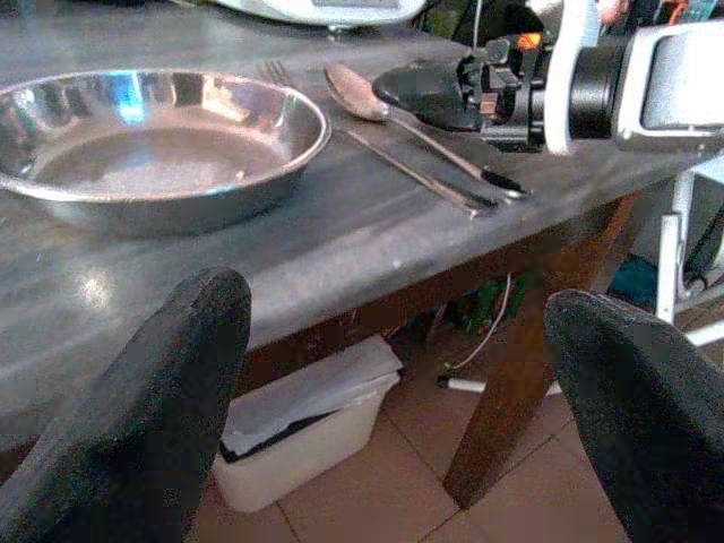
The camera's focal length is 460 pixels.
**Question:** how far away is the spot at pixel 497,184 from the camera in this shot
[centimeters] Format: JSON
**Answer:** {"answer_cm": 26.2}

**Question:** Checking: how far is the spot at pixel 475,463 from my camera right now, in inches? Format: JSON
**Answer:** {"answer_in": 29.9}

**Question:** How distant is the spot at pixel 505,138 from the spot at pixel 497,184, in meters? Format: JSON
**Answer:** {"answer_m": 0.026}

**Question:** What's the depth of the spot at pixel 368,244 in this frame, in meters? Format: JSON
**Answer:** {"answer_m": 0.210}

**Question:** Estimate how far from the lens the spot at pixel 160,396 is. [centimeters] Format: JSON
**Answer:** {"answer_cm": 6.2}

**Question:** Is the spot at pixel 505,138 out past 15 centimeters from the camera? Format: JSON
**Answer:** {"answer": true}

